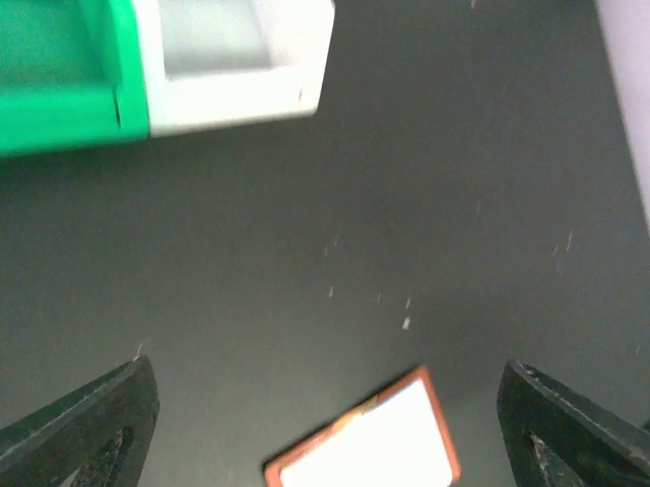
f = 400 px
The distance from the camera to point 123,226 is 24.7 centimetres.
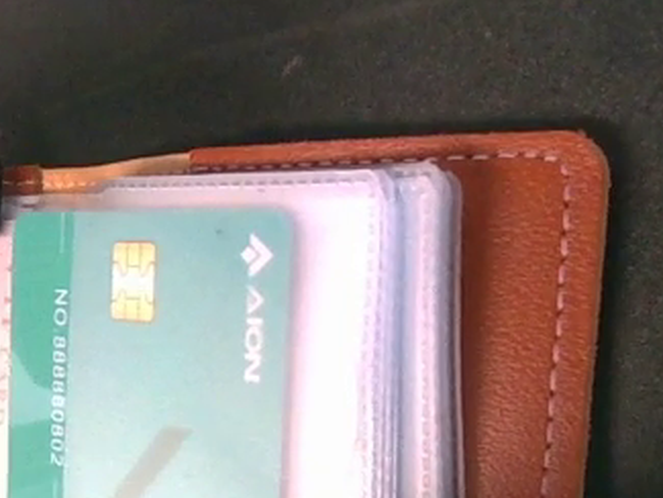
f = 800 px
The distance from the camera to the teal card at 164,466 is 10.8 centimetres.
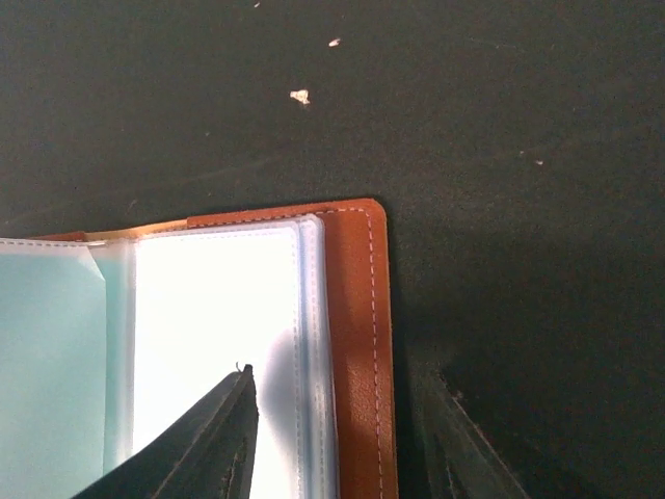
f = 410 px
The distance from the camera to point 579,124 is 9.4 centimetres.
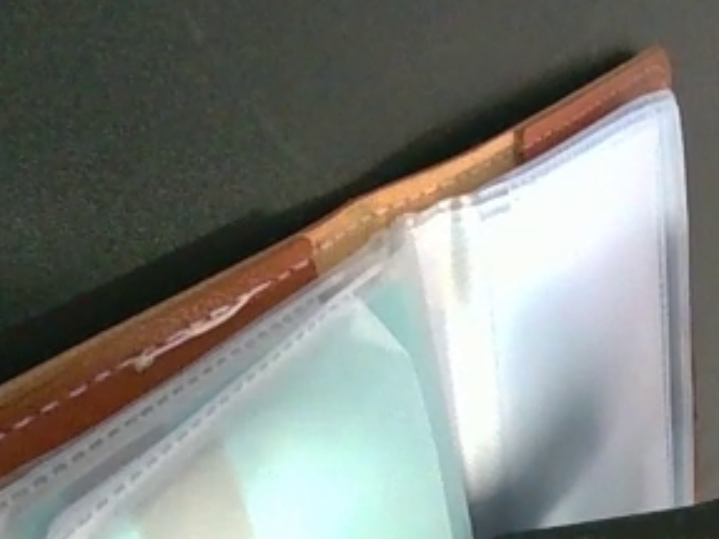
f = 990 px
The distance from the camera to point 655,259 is 18.5 centimetres.
